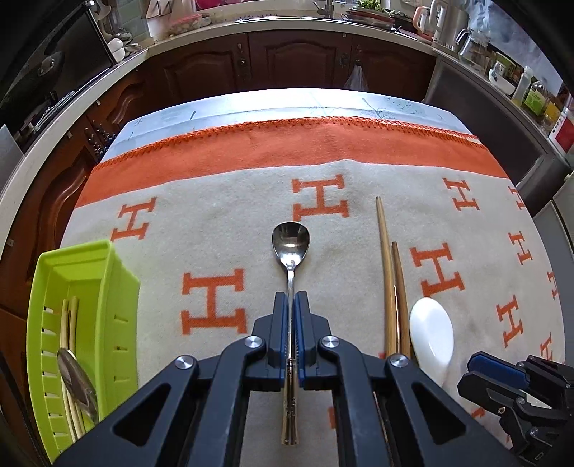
> Measure the white ceramic spoon at (431, 332) to the steel spoon at (290, 244), straight line.
~11.5 cm
> Is the point at (274, 138) or the steel spoon at (290, 244) the nearer one?
The steel spoon at (290, 244)
> Tell me the distance between the point at (277, 148) and the point at (399, 115).
~22.3 cm
> Work out how far the point at (392, 114) is from the camera's viewpoint.
~26.9 cm
> How far from the camera would you say the white ceramic spoon at (431, 332) is?
~11.1 cm
> which one is more distant the point at (277, 148) or the point at (399, 115)
The point at (399, 115)
